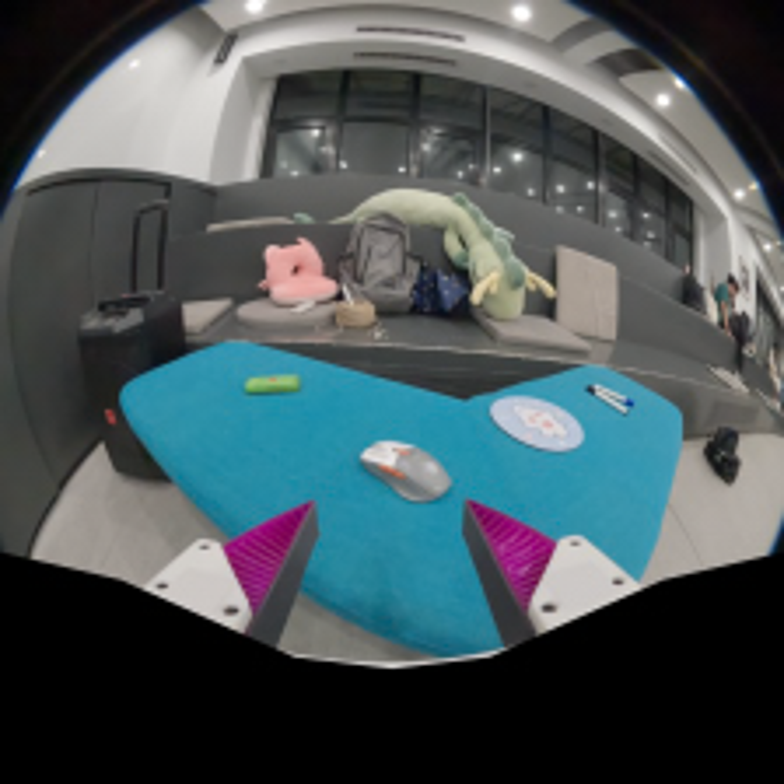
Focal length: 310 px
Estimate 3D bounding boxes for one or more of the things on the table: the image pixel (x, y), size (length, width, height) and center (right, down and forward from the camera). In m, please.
- grey computer mouse: [407, 470]; [0.117, 0.050, 0.037]; [0.015, 0.102, 0.387] m

